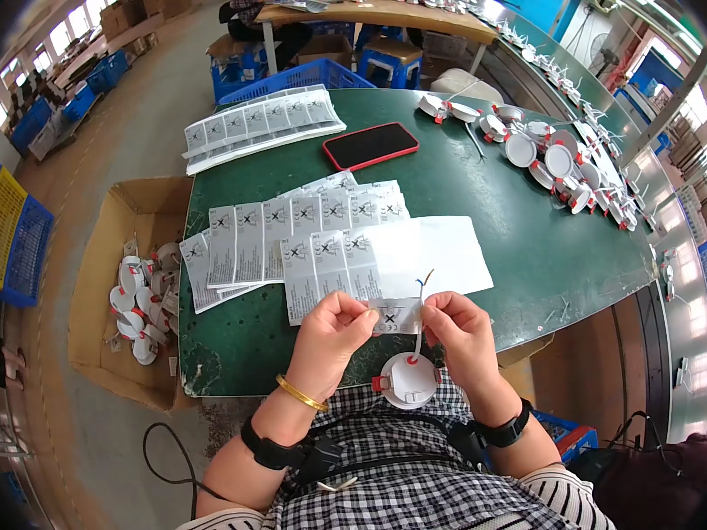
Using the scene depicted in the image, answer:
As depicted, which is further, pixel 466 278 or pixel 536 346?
pixel 536 346

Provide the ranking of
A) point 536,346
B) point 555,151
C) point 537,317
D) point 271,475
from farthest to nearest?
point 536,346 → point 555,151 → point 537,317 → point 271,475

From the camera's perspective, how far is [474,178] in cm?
44.9

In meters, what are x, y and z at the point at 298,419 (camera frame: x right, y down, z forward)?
(-0.056, 0.155, 0.237)

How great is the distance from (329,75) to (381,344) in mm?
1482

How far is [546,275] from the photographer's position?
38.8cm

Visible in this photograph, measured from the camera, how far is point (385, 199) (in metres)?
0.401

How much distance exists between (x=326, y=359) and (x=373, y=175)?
0.305 m

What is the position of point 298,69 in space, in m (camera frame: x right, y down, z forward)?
(-0.311, -1.074, 1.184)

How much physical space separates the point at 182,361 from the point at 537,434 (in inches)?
18.77

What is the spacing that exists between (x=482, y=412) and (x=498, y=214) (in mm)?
327

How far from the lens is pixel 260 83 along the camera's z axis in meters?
1.128

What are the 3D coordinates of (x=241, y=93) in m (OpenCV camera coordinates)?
(-0.571, -0.858, 1.080)

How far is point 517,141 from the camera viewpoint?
0.445 metres

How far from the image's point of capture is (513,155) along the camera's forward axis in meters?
0.457

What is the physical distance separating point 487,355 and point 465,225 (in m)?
0.228

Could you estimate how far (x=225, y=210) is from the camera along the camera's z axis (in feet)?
1.191

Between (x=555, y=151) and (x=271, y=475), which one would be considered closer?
(x=271, y=475)

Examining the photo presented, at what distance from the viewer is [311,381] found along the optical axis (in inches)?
9.47

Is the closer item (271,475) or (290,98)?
(271,475)

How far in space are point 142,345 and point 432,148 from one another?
2.385ft

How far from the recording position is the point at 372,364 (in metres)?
0.324

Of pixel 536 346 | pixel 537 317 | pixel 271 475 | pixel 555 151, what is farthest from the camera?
pixel 536 346
